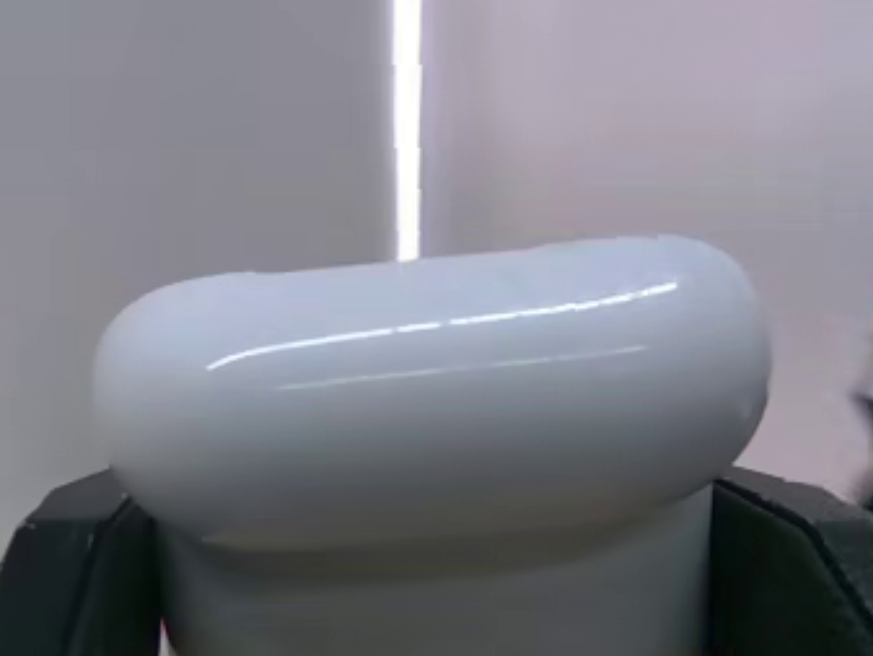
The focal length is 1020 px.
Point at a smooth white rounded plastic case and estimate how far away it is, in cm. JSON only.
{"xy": [420, 478], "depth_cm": 7.5}
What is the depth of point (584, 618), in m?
0.085
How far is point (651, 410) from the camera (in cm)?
7.3
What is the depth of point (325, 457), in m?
0.074
